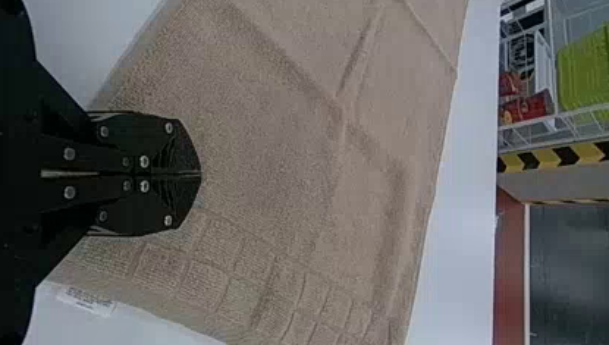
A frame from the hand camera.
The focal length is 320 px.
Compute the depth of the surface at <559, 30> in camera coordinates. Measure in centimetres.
Close to 164.1 cm.
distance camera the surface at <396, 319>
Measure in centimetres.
About 31.6 cm.
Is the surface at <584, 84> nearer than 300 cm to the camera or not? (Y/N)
Y.
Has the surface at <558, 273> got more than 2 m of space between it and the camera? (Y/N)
Y.
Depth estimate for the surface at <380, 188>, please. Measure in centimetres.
Close to 32.9 cm.
